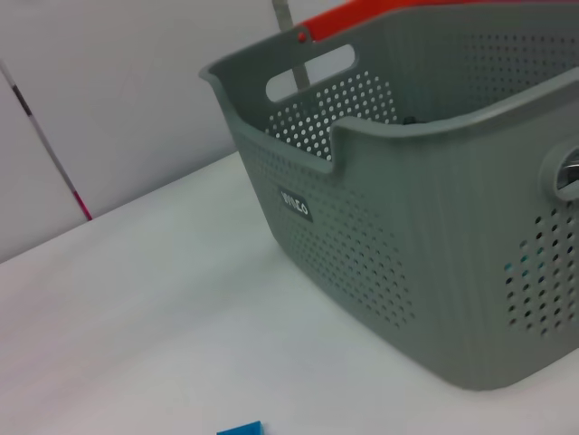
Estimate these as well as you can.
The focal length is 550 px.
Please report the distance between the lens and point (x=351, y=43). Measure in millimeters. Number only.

588

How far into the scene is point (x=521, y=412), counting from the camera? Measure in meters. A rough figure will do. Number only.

0.34

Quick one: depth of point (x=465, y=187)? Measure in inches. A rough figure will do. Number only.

10

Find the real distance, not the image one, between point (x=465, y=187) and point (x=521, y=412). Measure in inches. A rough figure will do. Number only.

6

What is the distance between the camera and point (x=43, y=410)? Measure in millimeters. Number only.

480

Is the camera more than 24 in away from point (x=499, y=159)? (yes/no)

no

